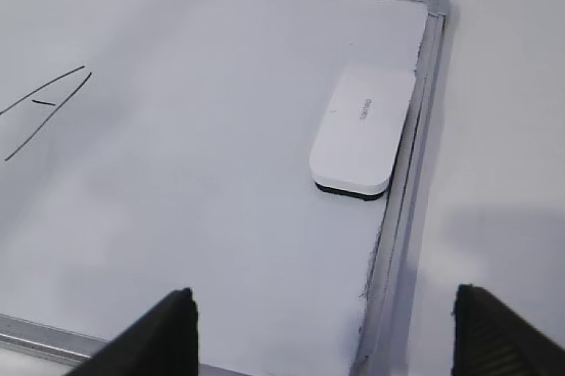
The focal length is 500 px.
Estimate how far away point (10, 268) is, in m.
0.345
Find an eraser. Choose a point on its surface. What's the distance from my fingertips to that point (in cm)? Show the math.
Where the fingertips would meet: pixel (323, 319), depth ≈ 12.1 cm
Eraser: pixel (361, 132), depth ≈ 38.0 cm
Forward = object depth − fingertip depth = 38.0 − 12.1 = 25.9 cm
Right of the fingertips ≈ 2.6 cm
Down from the fingertips ≈ -8.8 cm
Total distance = √(forward² + right² + down²) = √(25.9² + 2.6² + (-8.8)²) = 27.5 cm
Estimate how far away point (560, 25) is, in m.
0.520
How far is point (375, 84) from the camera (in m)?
0.413
